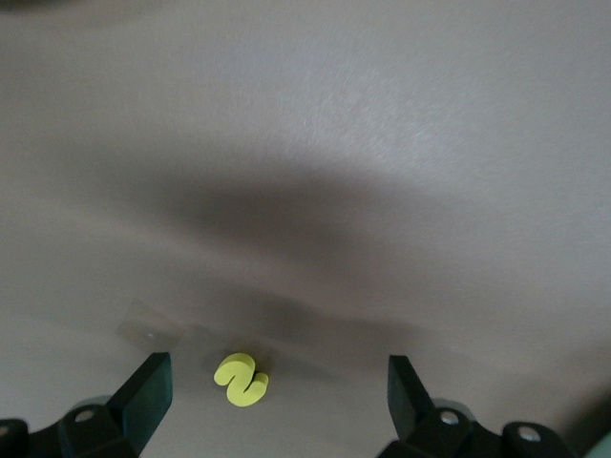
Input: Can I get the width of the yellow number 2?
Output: 0.018 metres
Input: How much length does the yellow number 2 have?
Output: 0.025 metres
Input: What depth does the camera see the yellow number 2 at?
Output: 0.173 metres
